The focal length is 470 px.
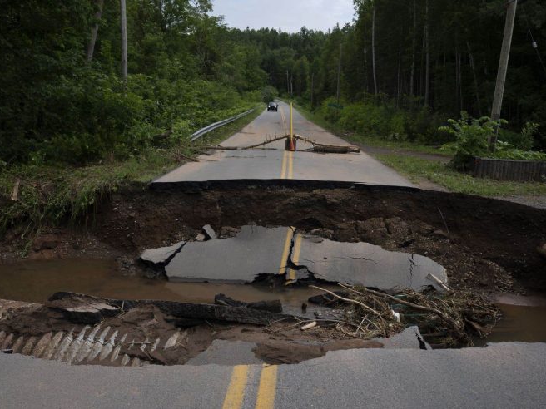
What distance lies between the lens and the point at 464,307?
6.39m

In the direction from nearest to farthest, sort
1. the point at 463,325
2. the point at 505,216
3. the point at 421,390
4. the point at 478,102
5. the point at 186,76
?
the point at 421,390, the point at 463,325, the point at 505,216, the point at 478,102, the point at 186,76

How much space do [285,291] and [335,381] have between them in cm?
383

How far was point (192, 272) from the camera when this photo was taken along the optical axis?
823cm

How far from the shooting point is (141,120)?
1587cm

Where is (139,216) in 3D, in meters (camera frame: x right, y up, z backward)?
(-2.76, -0.25, -9.72)

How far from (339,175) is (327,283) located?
466 centimetres

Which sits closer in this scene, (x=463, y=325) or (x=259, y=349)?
(x=259, y=349)

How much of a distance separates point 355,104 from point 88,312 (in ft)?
142

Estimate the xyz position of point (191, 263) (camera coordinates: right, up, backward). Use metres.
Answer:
(-1.45, -1.07, -8.42)

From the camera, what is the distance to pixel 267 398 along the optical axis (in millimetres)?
3596

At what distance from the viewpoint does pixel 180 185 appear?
1036 cm

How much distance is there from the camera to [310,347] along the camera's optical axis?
4.57 meters

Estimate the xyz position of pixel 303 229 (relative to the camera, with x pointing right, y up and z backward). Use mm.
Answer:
(637, -515, -9866)

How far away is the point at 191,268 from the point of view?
27.2 feet

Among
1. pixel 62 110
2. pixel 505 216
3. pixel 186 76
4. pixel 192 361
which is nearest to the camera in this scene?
pixel 192 361

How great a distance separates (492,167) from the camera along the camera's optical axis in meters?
12.8

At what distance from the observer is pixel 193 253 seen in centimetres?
873

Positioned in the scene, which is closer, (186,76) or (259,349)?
(259,349)

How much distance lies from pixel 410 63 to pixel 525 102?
22069 mm

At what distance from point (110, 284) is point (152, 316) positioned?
2934 mm

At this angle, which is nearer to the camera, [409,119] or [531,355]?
[531,355]

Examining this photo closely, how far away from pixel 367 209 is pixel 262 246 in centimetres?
262
